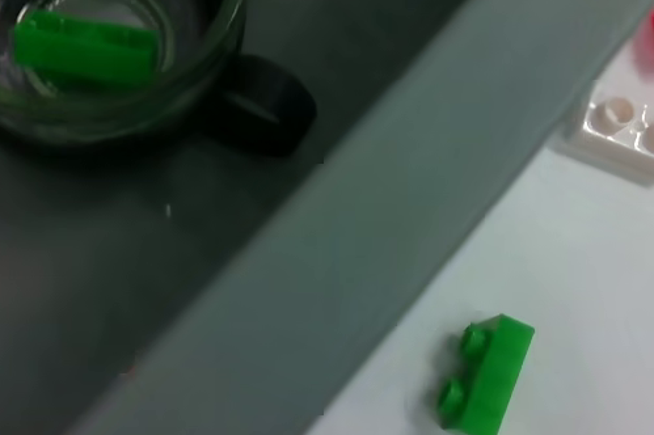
What's the minimum gripper opening that fits around the green block?
=> About 0.017 m.
Along its longest axis, how long is the green block?
=> About 0.033 m.
